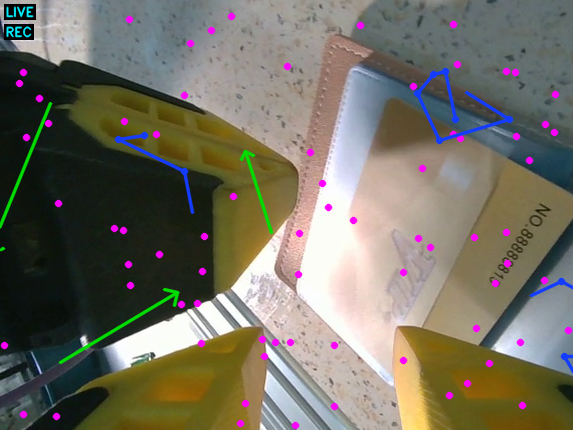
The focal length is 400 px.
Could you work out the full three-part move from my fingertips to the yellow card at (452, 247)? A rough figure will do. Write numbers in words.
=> three centimetres right; one centimetre up; two centimetres forward
